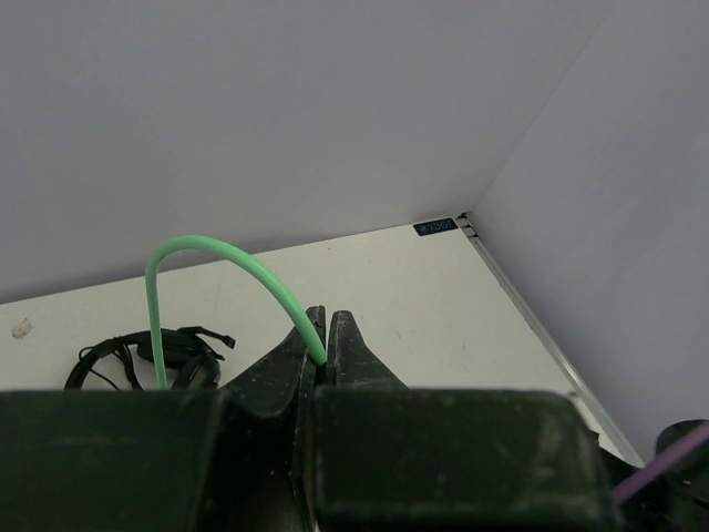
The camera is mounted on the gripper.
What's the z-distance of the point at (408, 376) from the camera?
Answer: 73.3 cm
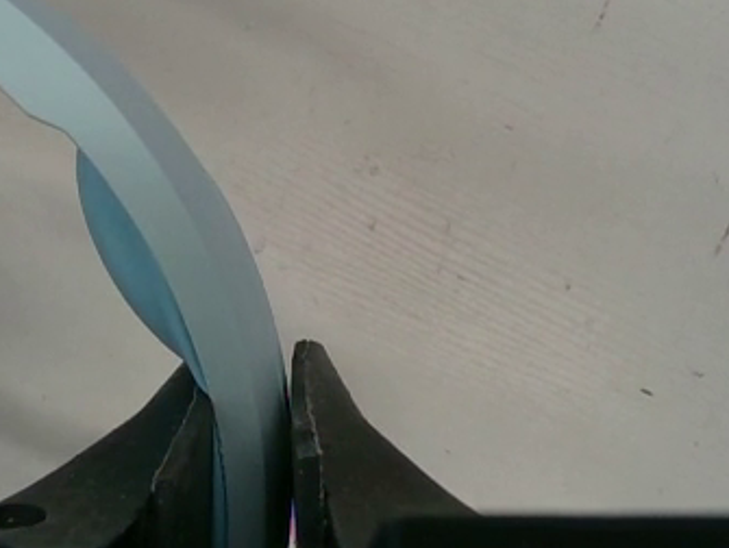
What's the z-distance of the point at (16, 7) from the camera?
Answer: 10.3 cm
